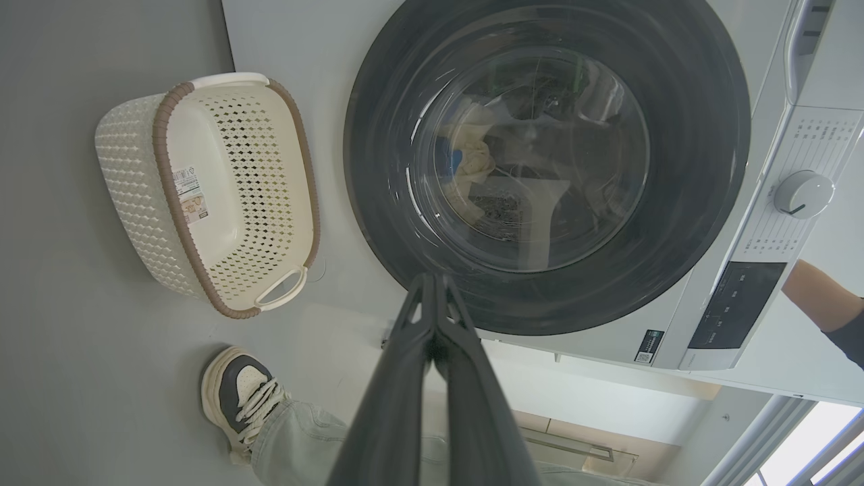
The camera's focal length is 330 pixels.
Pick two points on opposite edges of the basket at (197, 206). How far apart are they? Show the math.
Real size ~ 24.6 cm
Edges: (126, 230), (311, 168)
Size in the image = sqrt((311 - 126)**2 + (230 - 168)**2) = 195 px
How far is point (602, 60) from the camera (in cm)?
36.9
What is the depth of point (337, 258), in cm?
57.6
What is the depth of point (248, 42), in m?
0.462
